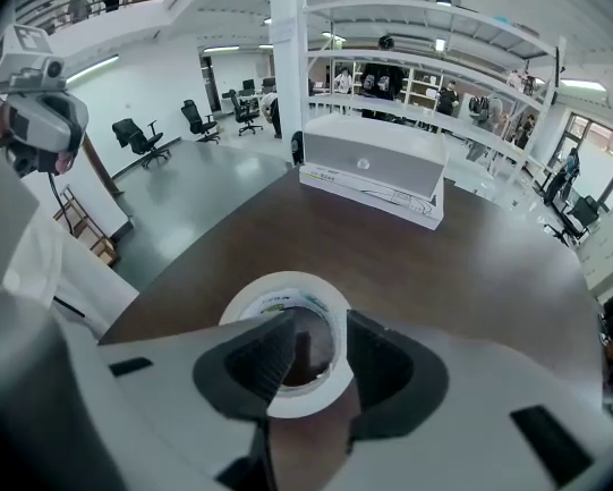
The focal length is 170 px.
I'm trying to tell which is farther from the camera, point [306, 339] or point [212, 132].
=> point [212, 132]
For my depth test, please say which of point [331, 287] and point [204, 311] is the farther object.
=> point [204, 311]
Can you tell how far the roll at [280, 295] is from the camera?
=> around 14.7 centimetres
Which of point [443, 123] and point [265, 214] is at the greater distance from the camera?
=> point [443, 123]
Tell me the distance between the camera and point [409, 321].
=> around 15.7 centimetres
Roughly how far is the roll at [280, 295] from point [204, 311] in the actual scene?
=> around 11.0 centimetres
